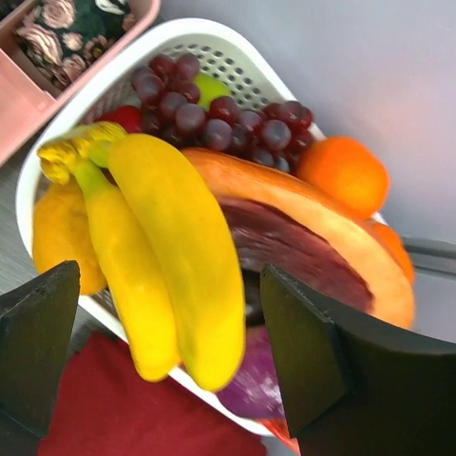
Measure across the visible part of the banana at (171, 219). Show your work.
Actual size ≈ 13.5 cm
Edges: (131, 134), (239, 364)
Size in pixels = √((239 − 131)² + (364 − 134)²) = 254 px
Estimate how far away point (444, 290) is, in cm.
39.0
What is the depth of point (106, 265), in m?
0.192
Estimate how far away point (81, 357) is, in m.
0.331
